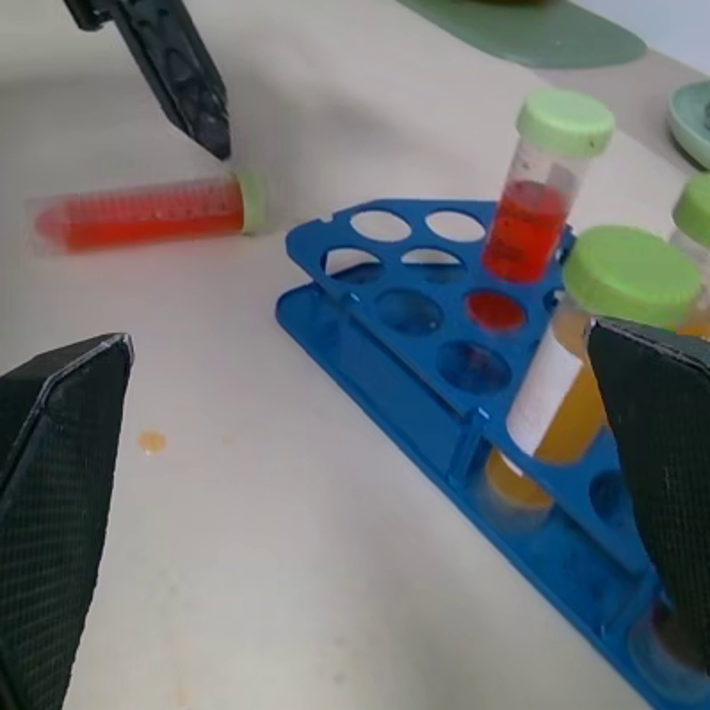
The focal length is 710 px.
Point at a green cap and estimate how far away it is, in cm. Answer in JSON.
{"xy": [623, 274], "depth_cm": 18.5}
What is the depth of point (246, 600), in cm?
22.8
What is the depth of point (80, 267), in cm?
34.1
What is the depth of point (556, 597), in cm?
23.7
